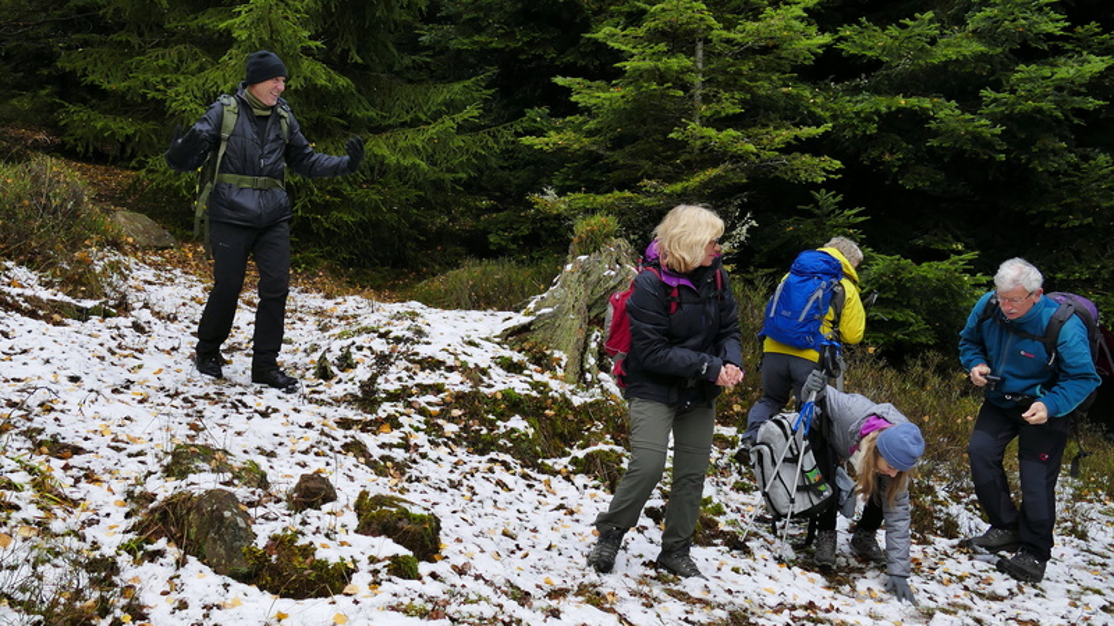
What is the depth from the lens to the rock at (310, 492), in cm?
408.6
